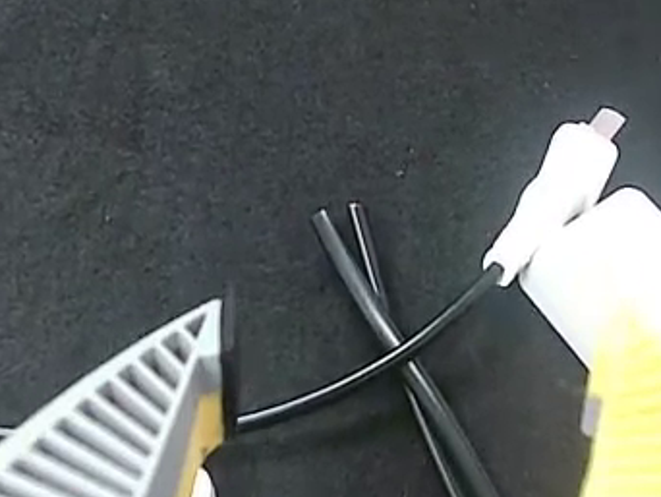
Q: checking depth order, the spot at pixel (420, 144) or the spot at pixel (14, 405) nearer the camera?
A: Going with the spot at pixel (14, 405).
Q: What's the depth to the spot at pixel (58, 219)?
A: Depth: 19.7 centimetres.
Q: How much distance lies between the spot at pixel (443, 333) and the spot at pixel (35, 219), point to point?
A: My estimate is 9.5 centimetres.
Q: What's the distance to the spot at pixel (443, 333) from the camera position?
A: Roughly 19.7 centimetres.
Q: depth of the spot at pixel (35, 219)
A: Approximately 19.7 centimetres.
